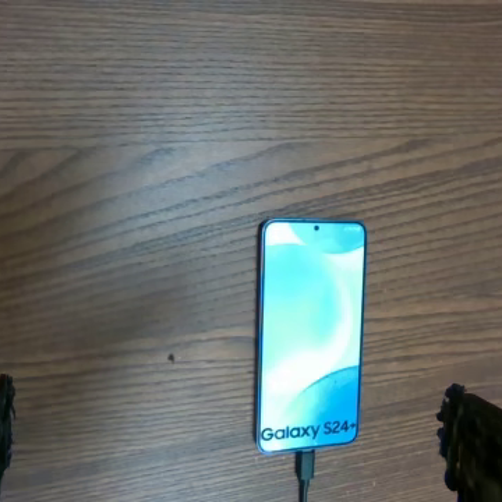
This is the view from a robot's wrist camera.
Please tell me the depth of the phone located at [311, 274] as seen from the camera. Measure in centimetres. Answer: 30.3 cm
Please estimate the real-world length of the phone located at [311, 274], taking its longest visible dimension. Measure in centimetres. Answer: 15.6 cm
